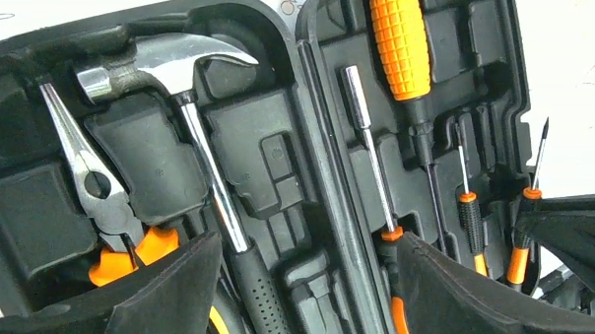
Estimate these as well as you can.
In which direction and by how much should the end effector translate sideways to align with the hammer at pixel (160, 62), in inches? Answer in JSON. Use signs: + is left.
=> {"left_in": 2.4}
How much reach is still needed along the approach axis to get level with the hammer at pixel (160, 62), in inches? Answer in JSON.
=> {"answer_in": 2.4}
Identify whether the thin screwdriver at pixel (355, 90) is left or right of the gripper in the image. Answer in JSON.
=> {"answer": "right"}
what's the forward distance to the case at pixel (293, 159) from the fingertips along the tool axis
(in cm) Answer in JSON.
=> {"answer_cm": 5.5}
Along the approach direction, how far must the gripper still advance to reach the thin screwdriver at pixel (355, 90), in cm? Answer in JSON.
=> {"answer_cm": 9.0}
